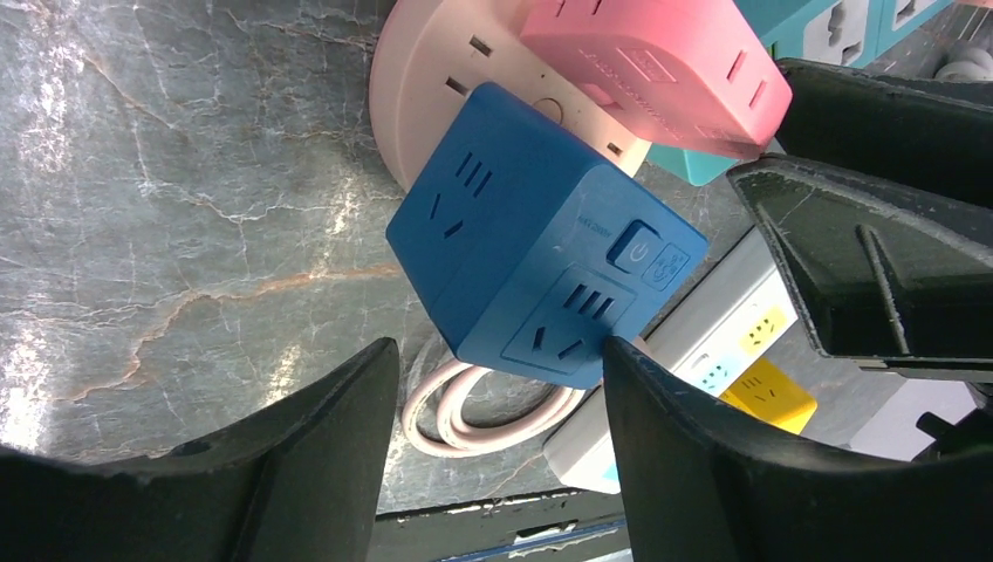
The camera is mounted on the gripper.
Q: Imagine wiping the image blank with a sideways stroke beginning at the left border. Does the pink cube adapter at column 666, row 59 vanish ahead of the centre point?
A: no
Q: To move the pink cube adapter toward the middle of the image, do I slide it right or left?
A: left
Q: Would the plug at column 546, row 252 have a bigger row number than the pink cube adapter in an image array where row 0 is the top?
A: yes
